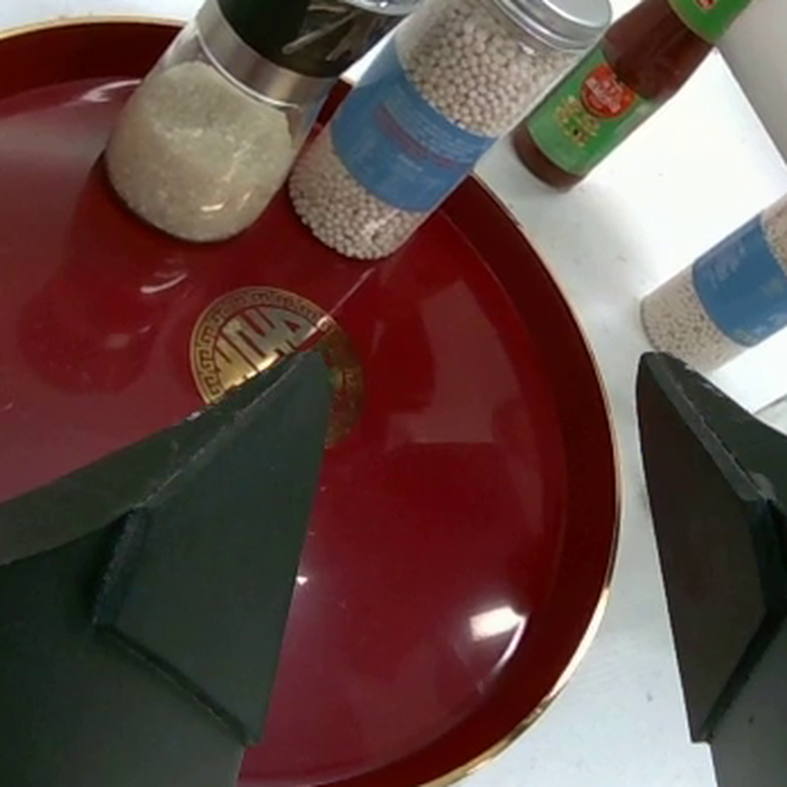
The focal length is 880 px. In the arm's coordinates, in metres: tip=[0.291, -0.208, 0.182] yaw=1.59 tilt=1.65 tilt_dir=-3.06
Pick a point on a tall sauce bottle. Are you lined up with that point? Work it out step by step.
Tall sauce bottle: at (661, 41)
Spot straight below the gripper: (126, 669)
Gap right in the image ≈ 0.141 m
Gap up in the image ≈ 0.316 m
Image right, in the arm's axes = (cos(yaw), sin(yaw)) = (cos(1.59), sin(1.59)) = (-0.019, 1.000)
Image up, in the arm's axes = (-sin(yaw), cos(yaw)) = (-1.000, -0.019)
Move = gap right × image right + gap up × image up = 0.141 × (-0.019, 1.000) + 0.316 × (-1.000, -0.019) = (-0.319, 0.135) m
Target = tip + move = (0.291, -0.208) + (-0.319, 0.135) = (-0.028, -0.073) m
Distance to move = √((-0.319)² + 0.135²) = 0.346 m
Lined up (within 0.02 m)? 0.346 ≥ 0.02, so no
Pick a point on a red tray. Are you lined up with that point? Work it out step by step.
Red tray: at (5, 330)
Spot straight below the gripper: (126, 669)
Gap right in the image ≈ -0.067 m
Gap up in the image ≈ 0.087 m
Image right, in the arm's axes = (cos(yaw), sin(yaw)) = (cos(1.59), sin(1.59)) = (-0.019, 1.000)
Image up, in the arm's axes = (-sin(yaw), cos(yaw)) = (-1.000, -0.019)
Move = gap right × image right + gap up × image up = -0.067 × (-0.019, 1.000) + 0.087 × (-1.000, -0.019) = (-0.086, -0.069) m
Target = tip + move = (0.291, -0.208) + (-0.086, -0.069) = (0.205, -0.277) m
Distance to move = √((-0.086)² + (-0.069)²) = 0.110 m
Lined up (within 0.02 m)? 0.110 ≥ 0.02, so no
